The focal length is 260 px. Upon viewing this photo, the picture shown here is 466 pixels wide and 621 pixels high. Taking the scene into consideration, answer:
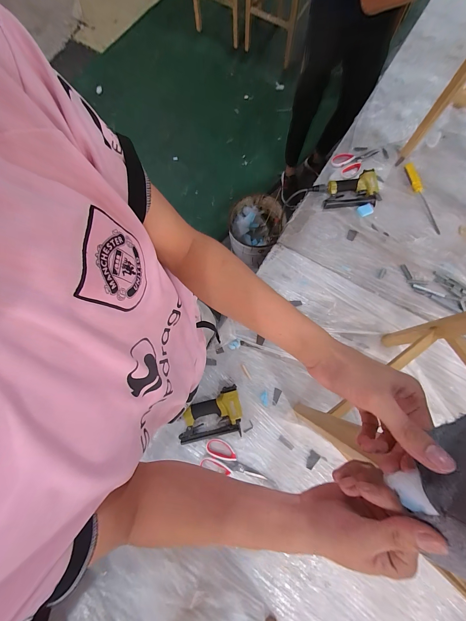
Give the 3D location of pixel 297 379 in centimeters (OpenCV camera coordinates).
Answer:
(19.7, 21.2, 79.3)

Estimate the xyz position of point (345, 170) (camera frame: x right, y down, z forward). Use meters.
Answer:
(0.431, -0.538, 0.986)

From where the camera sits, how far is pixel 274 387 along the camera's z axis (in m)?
0.792

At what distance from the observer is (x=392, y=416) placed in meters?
0.209

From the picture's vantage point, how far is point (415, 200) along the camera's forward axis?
0.950 meters

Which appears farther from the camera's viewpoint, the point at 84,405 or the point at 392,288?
the point at 392,288

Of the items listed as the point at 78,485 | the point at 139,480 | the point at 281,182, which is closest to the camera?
the point at 78,485

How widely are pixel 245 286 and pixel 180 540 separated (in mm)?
303

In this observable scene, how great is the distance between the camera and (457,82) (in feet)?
2.381

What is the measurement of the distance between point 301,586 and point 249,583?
13.2 cm

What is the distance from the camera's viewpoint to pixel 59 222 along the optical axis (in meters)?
0.167

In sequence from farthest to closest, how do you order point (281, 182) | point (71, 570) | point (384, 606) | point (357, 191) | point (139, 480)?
1. point (281, 182)
2. point (357, 191)
3. point (384, 606)
4. point (139, 480)
5. point (71, 570)

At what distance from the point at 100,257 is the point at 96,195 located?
0.047 meters

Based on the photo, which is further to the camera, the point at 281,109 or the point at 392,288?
the point at 281,109

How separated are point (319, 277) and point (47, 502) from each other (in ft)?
2.822

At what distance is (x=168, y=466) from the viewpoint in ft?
1.161

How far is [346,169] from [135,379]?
1087mm

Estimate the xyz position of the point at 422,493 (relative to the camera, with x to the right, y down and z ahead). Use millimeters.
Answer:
(143, 138, 194)

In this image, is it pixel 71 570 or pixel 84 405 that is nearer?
pixel 84 405

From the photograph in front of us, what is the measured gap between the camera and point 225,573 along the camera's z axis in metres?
0.679

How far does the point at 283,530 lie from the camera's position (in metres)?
0.259

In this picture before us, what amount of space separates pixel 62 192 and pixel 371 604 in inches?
42.06

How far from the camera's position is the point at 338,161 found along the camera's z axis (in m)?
0.989
